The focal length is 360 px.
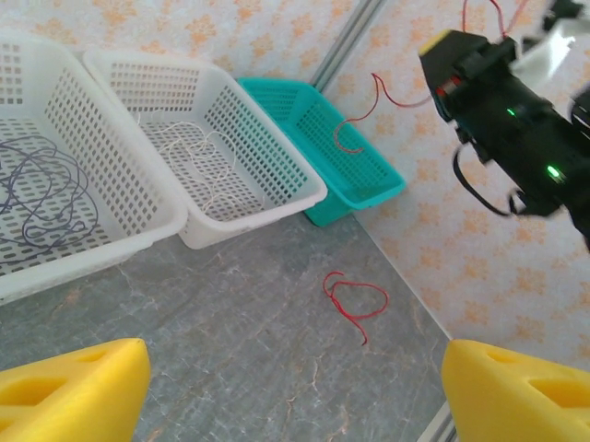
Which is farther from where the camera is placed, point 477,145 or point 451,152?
point 451,152

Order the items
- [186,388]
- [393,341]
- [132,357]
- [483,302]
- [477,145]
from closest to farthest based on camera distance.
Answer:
1. [132,357]
2. [477,145]
3. [186,388]
4. [393,341]
5. [483,302]

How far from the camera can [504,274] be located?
2.251 ft

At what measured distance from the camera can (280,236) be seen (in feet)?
2.06

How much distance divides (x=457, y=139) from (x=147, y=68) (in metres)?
0.58

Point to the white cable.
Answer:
(198, 152)

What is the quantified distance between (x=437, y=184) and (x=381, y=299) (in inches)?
10.82

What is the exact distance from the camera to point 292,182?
0.63m

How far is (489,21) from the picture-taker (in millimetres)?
642

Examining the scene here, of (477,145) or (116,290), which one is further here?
(116,290)

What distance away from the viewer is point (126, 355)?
0.08 meters

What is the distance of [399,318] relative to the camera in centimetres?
65.4

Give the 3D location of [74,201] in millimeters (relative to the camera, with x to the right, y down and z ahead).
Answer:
(-272, -26, 452)

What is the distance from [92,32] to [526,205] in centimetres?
59.2

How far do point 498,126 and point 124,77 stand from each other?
0.53 m

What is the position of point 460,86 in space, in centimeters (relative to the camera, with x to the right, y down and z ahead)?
(14.4, -11.5, 30.5)

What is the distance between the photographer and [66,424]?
0.06m

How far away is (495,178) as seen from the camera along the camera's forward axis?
0.67 m
